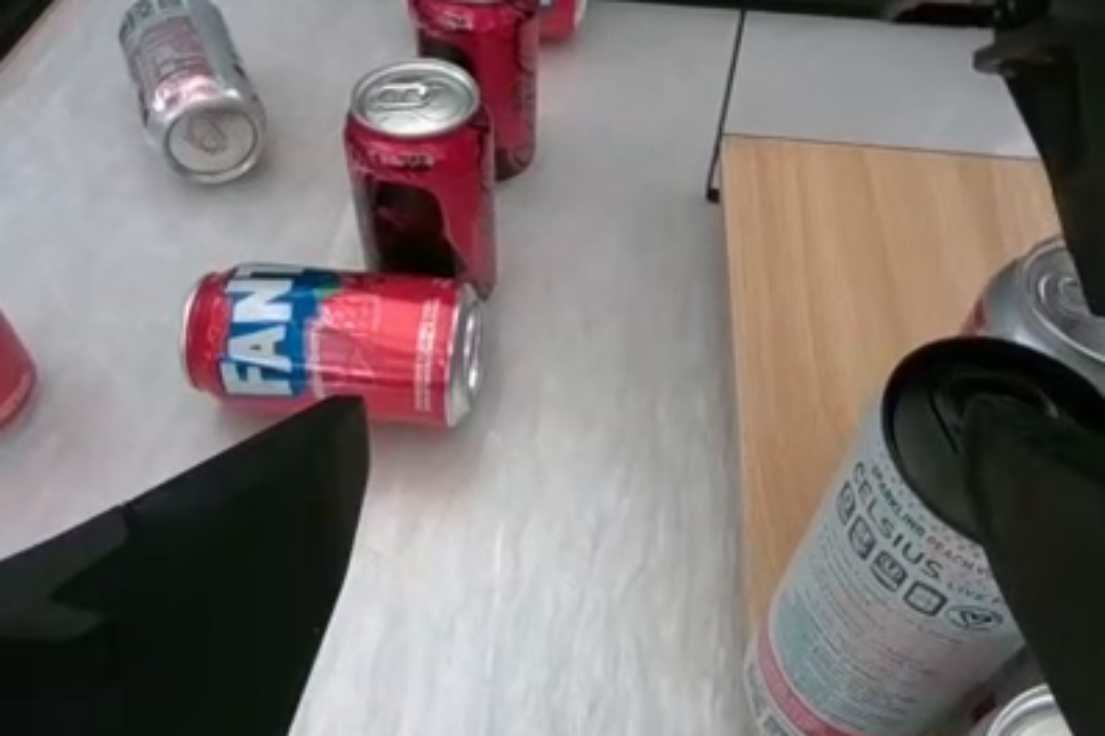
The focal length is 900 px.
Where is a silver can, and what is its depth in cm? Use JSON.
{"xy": [198, 98], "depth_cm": 47.8}
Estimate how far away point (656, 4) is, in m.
0.673
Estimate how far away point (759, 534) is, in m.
0.344
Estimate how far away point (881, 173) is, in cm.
48.4
